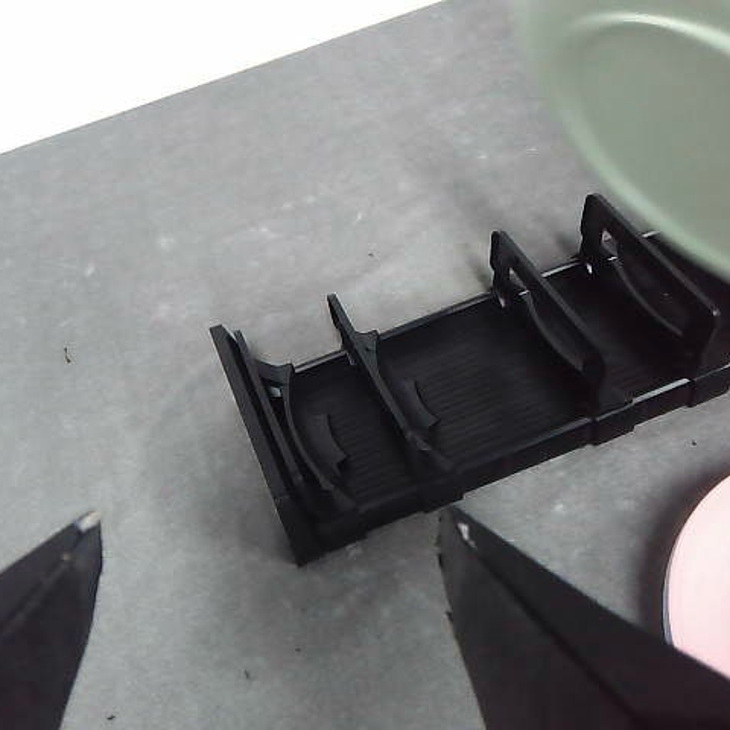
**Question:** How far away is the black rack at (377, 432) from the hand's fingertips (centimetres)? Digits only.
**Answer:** 30.4

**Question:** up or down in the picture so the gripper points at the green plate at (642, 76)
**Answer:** up

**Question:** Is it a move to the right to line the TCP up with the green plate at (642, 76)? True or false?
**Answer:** true

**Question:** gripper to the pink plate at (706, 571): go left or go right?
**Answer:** right

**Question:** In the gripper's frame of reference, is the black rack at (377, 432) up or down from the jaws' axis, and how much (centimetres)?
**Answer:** 11.4 down

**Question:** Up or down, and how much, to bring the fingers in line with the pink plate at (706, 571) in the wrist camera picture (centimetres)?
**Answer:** 14.6 down

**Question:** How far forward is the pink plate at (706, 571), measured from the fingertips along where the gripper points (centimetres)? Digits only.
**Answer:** 18.4

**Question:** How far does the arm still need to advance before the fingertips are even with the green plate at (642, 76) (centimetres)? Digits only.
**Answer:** 14.4

